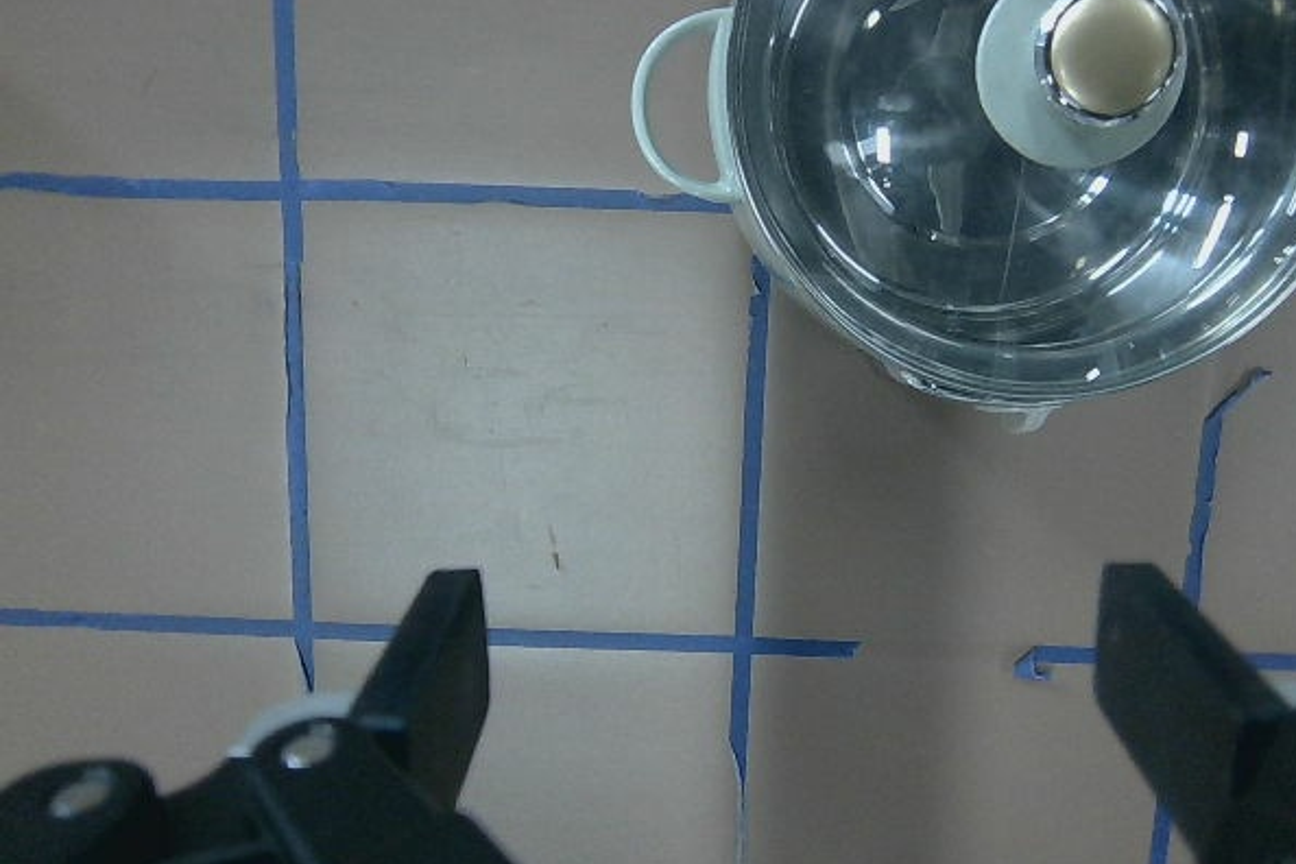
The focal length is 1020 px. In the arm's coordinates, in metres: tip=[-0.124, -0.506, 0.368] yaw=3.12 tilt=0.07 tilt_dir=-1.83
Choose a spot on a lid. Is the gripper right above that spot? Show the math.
Lid: at (1054, 70)
Where the gripper would land: (743, 323)
Gap right in the image ≈ 0.093 m
Gap up in the image ≈ 0.100 m
Image right, in the arm's axes = (cos(yaw), sin(yaw)) = (cos(3.12), sin(3.12)) = (-1.000, 0.022)
Image up, in the arm's axes = (-sin(yaw), cos(yaw)) = (-0.022, -1.000)
Move = gap right × image right + gap up × image up = 0.093 × (-1.000, 0.022) + 0.100 × (-0.022, -1.000) = (-0.095, -0.098) m
Target = tip + move = (-0.124, -0.506) + (-0.095, -0.098) = (-0.219, -0.604) m
Length of the move = √((-0.095)² + (-0.098)²) = 0.136 m
Lined up (within 0.02 m)? 0.136 ≥ 0.02, so no
